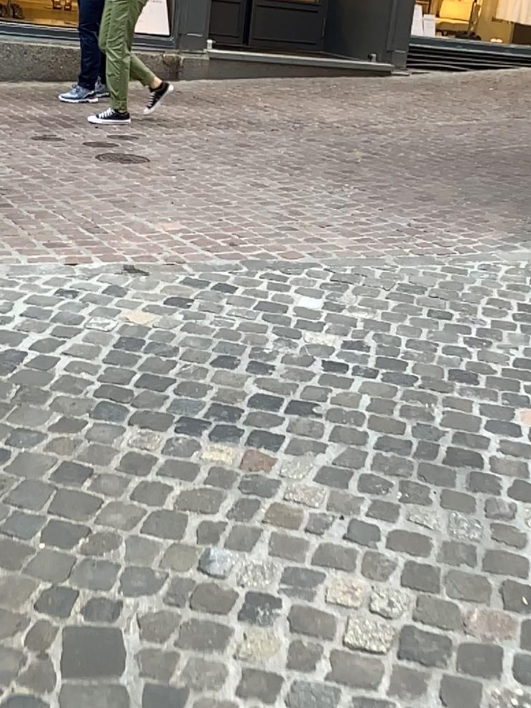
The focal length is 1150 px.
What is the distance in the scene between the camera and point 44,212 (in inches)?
182

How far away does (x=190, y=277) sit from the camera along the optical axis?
3998 millimetres

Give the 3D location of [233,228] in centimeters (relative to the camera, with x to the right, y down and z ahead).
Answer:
(-13, -50, 459)

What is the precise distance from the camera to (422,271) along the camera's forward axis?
424cm

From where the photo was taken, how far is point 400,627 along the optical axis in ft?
7.35

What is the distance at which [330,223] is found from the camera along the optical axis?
4.75 metres

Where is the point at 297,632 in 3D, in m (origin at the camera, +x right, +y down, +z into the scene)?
(0.06, 0.53, 2.21)

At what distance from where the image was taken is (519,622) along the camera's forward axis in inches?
89.7

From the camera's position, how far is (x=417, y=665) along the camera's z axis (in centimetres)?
214

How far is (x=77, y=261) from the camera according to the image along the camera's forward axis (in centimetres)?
405

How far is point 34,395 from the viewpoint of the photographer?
118 inches

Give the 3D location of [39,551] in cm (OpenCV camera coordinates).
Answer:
(-46, 40, 237)
